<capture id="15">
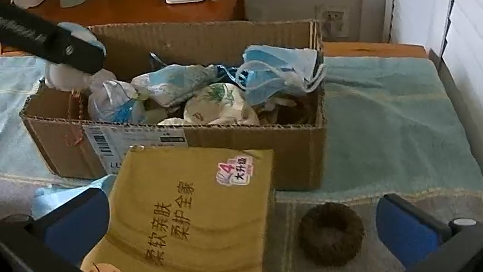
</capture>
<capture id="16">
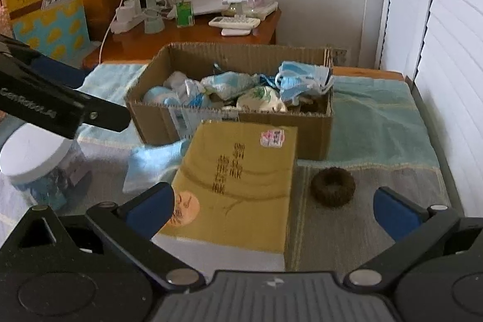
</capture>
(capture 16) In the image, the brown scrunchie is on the right.
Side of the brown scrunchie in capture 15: right.
